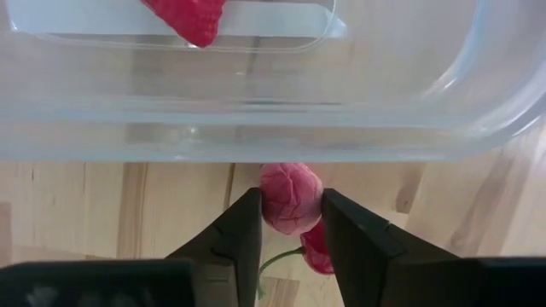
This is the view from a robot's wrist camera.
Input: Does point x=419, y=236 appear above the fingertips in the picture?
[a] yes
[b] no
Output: [b] no
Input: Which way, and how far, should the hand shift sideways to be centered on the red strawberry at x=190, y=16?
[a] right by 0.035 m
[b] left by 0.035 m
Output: [b] left by 0.035 m
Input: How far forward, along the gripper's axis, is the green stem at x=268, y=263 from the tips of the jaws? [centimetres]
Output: 0.9 cm
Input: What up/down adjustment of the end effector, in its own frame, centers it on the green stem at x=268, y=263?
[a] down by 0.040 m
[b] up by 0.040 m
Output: [a] down by 0.040 m
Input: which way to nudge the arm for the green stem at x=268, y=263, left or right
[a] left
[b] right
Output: [a] left
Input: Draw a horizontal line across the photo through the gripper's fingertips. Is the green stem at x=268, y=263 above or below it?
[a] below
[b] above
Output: [a] below
